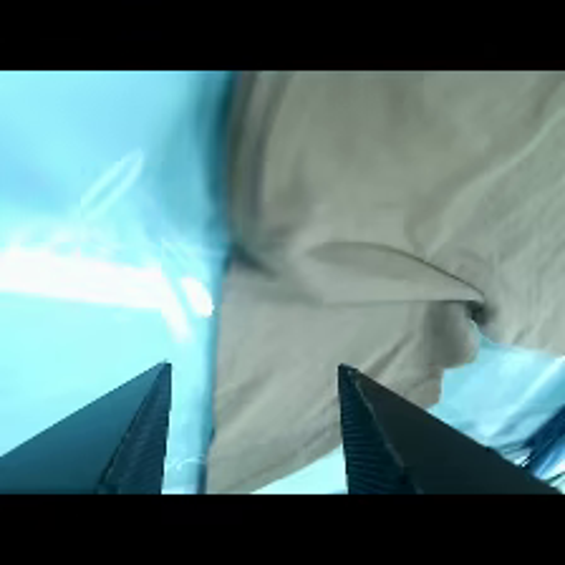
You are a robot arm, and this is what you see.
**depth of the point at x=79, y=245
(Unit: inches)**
The depth is 8.4 in.

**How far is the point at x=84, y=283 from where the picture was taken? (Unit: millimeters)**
It's roughly 224 mm from the lens.

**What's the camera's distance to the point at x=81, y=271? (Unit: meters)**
I'd say 0.220 m.

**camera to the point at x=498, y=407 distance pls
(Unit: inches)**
The camera is 23.9 in from the point at x=498, y=407.

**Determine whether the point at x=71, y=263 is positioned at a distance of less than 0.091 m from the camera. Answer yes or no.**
no

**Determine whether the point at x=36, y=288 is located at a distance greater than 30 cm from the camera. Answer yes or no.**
no

